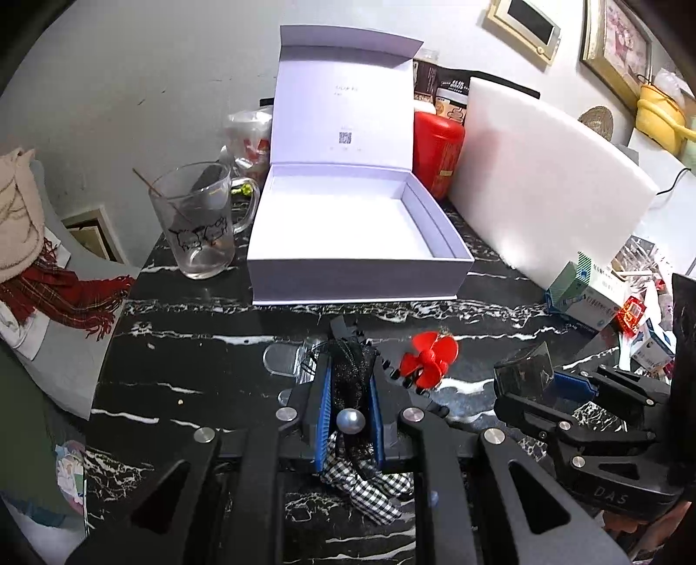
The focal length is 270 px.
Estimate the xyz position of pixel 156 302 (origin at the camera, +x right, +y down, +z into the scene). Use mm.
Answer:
(-211, 9, 242)

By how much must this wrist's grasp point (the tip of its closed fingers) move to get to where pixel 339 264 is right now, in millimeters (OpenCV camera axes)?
(-6, -61, 104)

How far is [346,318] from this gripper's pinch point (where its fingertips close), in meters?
0.13

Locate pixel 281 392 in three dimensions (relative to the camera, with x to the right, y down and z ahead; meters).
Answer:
(-0.053, 0.079, 0.201)

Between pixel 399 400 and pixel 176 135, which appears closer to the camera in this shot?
pixel 399 400

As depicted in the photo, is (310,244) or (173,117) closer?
(310,244)

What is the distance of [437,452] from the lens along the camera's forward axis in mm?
61

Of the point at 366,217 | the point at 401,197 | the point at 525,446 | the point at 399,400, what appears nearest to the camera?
the point at 399,400

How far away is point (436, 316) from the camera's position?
10.83 inches

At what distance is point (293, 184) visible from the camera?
0.39 metres

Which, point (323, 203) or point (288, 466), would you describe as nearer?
point (288, 466)

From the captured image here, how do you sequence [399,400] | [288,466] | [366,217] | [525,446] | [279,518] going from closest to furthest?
[279,518] → [288,466] → [399,400] → [525,446] → [366,217]

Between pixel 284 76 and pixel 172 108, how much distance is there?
0.34 m

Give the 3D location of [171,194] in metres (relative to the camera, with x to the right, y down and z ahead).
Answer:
(-0.189, -0.106, 0.227)

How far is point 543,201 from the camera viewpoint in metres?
0.28

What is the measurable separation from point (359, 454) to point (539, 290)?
1.221ft

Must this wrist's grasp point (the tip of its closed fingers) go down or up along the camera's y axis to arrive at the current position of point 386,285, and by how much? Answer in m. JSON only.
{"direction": "up", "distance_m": 0.043}

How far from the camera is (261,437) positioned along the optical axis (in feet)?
0.22

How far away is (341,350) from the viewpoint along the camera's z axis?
11.8 centimetres

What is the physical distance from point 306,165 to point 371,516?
424 millimetres

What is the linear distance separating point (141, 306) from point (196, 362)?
110 mm

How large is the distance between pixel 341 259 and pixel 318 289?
43mm

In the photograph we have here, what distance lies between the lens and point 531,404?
4.54 inches

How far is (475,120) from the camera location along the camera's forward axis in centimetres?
33.3

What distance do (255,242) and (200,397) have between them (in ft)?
0.48

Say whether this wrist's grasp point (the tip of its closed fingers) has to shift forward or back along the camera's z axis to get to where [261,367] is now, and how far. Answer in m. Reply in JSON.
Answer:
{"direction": "forward", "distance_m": 0.084}

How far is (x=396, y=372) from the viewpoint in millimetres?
211
